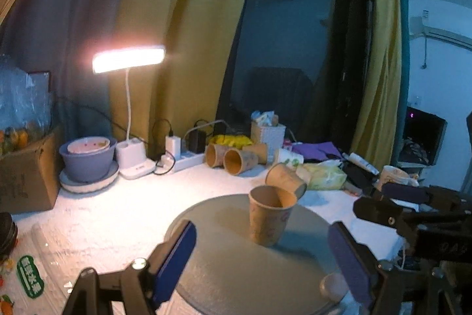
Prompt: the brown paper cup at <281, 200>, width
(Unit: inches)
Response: 2.4

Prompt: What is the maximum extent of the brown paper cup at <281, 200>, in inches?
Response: 3.9

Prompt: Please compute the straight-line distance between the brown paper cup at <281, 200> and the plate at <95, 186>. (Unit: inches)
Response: 15.7

